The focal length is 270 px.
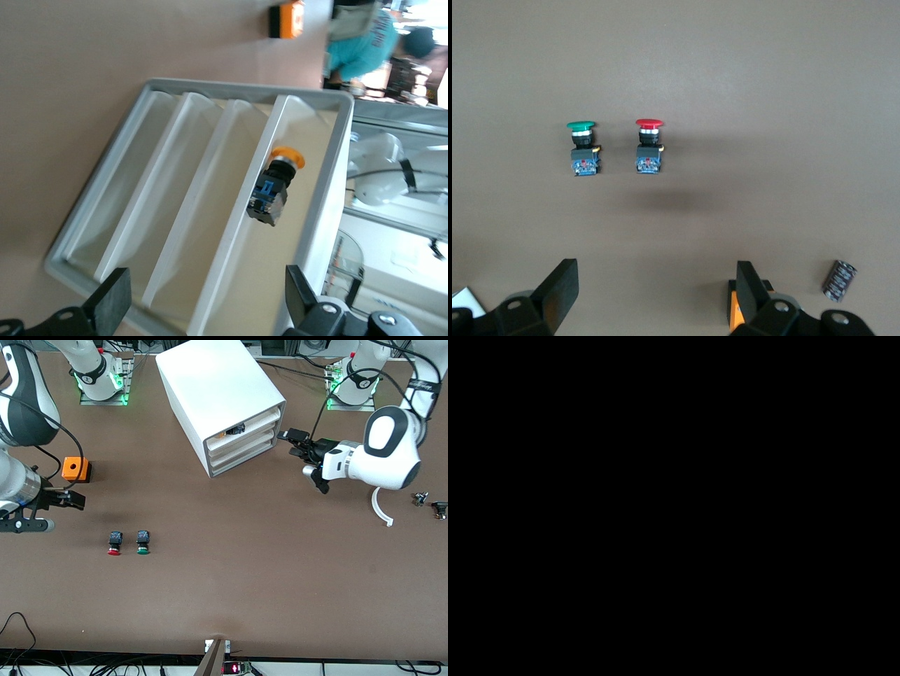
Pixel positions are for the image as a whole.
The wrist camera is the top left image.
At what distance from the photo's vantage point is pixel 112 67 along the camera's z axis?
34.9 cm

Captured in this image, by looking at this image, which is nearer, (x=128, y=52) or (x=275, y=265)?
(x=275, y=265)

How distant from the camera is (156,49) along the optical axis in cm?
40.5

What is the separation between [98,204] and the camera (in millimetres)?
351

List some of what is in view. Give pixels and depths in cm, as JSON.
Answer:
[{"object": "orange cap", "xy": [289, 156], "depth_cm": 28.8}]

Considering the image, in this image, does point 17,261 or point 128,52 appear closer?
point 17,261

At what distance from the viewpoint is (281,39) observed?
2.654 feet

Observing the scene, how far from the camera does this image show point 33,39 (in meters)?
0.267

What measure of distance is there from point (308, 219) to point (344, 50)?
6.819 ft

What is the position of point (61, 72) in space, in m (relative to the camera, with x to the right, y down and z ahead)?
(-0.182, -0.109, 0.296)

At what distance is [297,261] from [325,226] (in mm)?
59

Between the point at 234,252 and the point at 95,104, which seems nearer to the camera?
the point at 234,252

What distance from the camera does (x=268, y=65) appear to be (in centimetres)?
77.7

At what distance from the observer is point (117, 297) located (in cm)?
13.3

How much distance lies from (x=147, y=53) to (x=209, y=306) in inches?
13.51

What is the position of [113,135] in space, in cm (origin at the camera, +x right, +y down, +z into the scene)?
(-15.7, -5.0, 37.5)

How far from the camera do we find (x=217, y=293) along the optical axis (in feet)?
0.859

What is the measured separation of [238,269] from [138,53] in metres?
0.316
